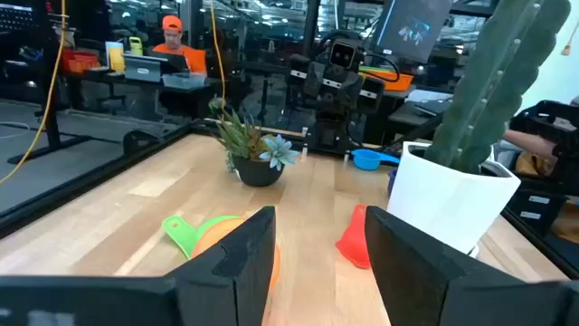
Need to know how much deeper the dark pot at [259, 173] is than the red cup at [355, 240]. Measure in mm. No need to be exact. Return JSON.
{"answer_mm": 135}
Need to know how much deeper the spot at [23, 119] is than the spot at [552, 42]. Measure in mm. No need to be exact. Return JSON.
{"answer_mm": 2623}
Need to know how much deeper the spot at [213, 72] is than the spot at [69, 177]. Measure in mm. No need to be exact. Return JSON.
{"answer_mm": 1059}
